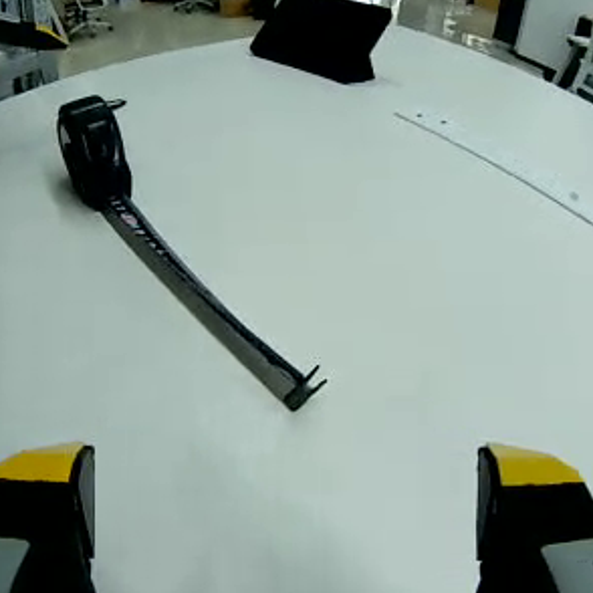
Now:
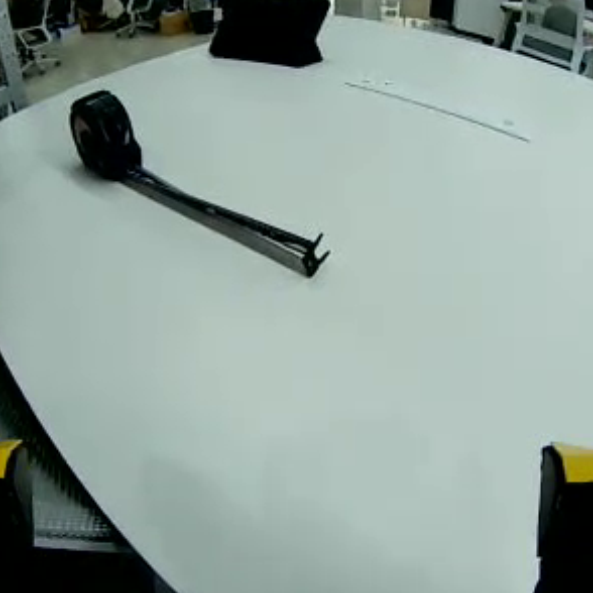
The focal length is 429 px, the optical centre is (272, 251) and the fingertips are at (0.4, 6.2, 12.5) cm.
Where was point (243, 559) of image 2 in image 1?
out of view
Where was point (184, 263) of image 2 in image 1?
[146, 355]
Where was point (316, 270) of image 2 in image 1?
[304, 403]
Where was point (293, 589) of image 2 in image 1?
out of view
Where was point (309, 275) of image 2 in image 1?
[294, 408]
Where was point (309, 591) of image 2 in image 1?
out of view
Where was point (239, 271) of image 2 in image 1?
[211, 383]
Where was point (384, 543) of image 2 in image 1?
out of view
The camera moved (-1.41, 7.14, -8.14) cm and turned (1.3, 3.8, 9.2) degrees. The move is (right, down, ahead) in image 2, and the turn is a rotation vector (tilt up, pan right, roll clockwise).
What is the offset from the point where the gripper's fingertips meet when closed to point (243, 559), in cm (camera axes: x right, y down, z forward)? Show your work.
In image 1: out of view, so can't triangulate
Depth by eye: about 16.0 cm
Right of the camera: about -1.3 cm
Down from the camera: about 14.2 cm
From the fingertips = (right, down, depth) - fingertips = (-1.3, 14.2, 16.0) - (0.4, 6.2, 12.5) = (-1.7, 8.0, 3.5) cm
Between the fingers? no
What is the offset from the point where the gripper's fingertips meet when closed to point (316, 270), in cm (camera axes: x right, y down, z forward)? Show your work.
In image 1: (304, 403)
Lens distortion: small
Without the rotation = (304, 403) rotated by (-1.3, -3.8, -9.2) degrees = (300, 408)
Disparity in y = 408 - 270 = 138 px
Pixels from centre = 408 - 251 = 157 px
Depth = (focal length * move down - pixels from centre * move ahead) / disparity = (429 * 7.14 - 157 * (-8.14)) / 138 = (3063.06 - (-1277.98)) / 138 = 4341.04 / 138 = 31.5 cm
Right of the camera = (x - centre x) * depth / focal length = (316 - 272) * 31.5 / 429 = 3.2 cm
Down from the camera = (y - centre y) * depth / focal length = (270 - 251) * 31.5 / 429 = 1.4 cm
From the fingertips = (right, down, depth) - fingertips = (3.2, 1.4, 31.5) - (0.4, 6.2, 12.5) = (2.8, -4.8, 19.0) cm
Between the fingers? no
